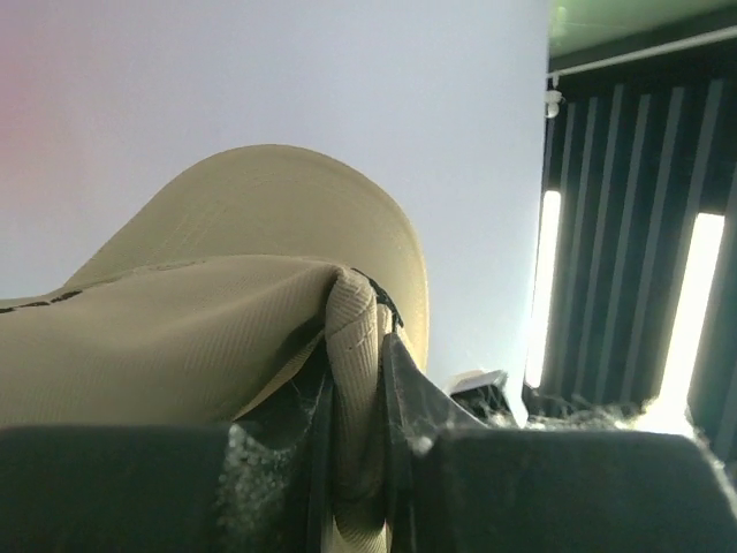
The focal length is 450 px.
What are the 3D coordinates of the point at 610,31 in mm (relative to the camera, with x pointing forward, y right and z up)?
(1721, 936, 980)

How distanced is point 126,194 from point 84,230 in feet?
0.267

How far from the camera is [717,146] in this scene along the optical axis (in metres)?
1.574

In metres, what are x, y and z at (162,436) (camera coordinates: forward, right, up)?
(0.033, -0.016, -0.012)

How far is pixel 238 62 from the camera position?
64.9cm

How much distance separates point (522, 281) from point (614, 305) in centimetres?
151.0

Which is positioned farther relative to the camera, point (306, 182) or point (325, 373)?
point (306, 182)

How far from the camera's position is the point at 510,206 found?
825 millimetres

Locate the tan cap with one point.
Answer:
(230, 300)

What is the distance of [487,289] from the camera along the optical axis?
85.7 cm

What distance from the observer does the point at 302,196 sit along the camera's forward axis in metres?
0.219

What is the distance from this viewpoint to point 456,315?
2.800 ft

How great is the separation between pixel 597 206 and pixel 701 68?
701 millimetres

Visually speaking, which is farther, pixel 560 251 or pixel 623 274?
pixel 560 251

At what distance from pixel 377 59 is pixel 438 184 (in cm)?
22.4

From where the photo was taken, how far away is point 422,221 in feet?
2.590

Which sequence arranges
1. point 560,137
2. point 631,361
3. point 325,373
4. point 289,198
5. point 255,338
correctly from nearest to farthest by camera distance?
point 325,373 → point 255,338 → point 289,198 → point 631,361 → point 560,137

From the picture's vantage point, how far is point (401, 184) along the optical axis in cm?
76.2
